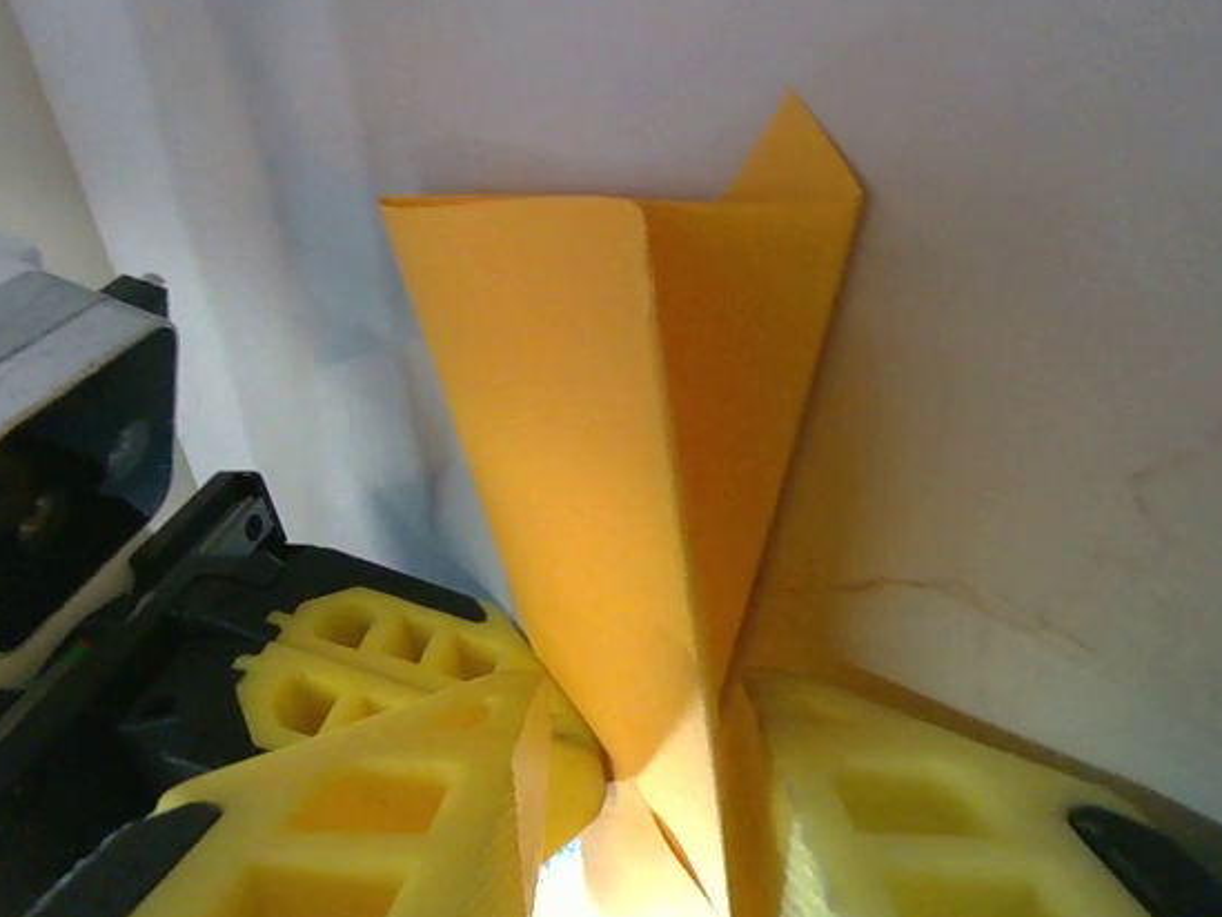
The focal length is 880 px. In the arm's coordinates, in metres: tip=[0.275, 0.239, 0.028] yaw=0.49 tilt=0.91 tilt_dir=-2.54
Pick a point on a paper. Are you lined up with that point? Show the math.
Paper: pixel (626, 343)
Going straight down, the gripper lands at: (706, 670)
Offset right in the image ~ -0.012 m
Offset up in the image ~ 0.037 m
Image right, in the arm's axes = (cos(yaw), sin(yaw)) = (cos(0.49), sin(0.49)) = (0.882, 0.471)
Image up, in the arm's axes = (-sin(yaw), cos(yaw)) = (-0.471, 0.882)
Move = offset right * image right + offset up * image up = -0.012 * (0.882, 0.471) + 0.037 * (-0.471, 0.882) = (-0.028, 0.027) m
Target = tip + move = (0.275, 0.239) + (-0.028, 0.027) = (0.247, 0.266) m
Length of the move = sqrt((-0.028)**2 + 0.027**2) = 0.039 m
Lined up (within 0.02 m)? 0.039 >= 0.02, so no
